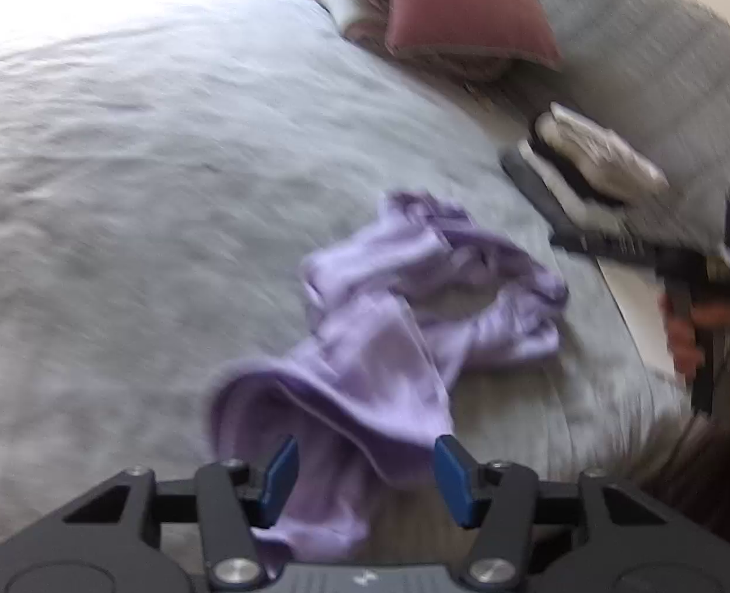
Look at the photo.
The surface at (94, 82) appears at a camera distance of 37.7 cm.
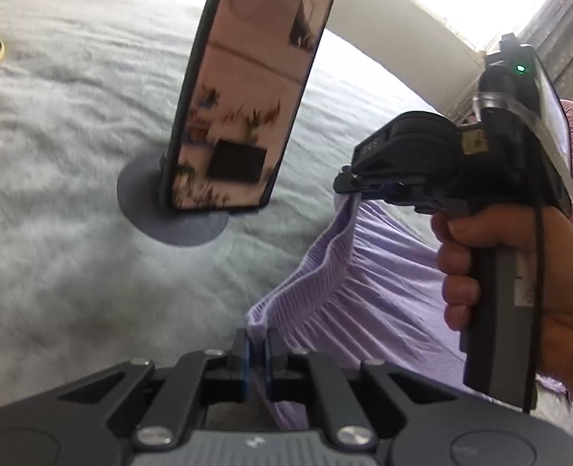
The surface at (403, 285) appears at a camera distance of 30.9 cm.
